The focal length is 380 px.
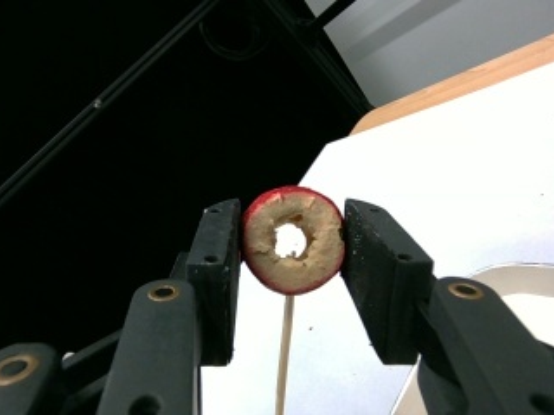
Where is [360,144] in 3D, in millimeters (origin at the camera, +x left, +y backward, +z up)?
(-112, -508, 84)

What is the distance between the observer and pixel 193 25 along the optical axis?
1230 mm

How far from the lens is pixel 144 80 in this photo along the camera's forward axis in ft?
3.786

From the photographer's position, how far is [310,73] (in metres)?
1.417

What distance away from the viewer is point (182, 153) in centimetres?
120.6

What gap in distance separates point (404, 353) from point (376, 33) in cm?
164.5

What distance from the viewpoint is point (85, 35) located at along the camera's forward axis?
1.070m

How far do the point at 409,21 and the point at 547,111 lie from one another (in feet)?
4.304

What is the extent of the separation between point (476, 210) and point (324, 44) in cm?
138.4

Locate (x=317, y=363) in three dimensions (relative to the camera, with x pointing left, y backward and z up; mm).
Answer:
(-30, -279, -116)

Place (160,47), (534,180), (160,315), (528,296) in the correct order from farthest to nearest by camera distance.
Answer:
1. (160,47)
2. (534,180)
3. (528,296)
4. (160,315)

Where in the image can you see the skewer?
(284,355)

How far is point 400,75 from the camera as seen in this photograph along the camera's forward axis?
1567 millimetres

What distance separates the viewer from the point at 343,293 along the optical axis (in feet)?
1.040

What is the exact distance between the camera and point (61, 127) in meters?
1.034

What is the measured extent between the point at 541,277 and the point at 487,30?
1400mm

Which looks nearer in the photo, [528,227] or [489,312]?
[489,312]

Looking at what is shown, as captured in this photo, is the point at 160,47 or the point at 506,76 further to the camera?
the point at 160,47
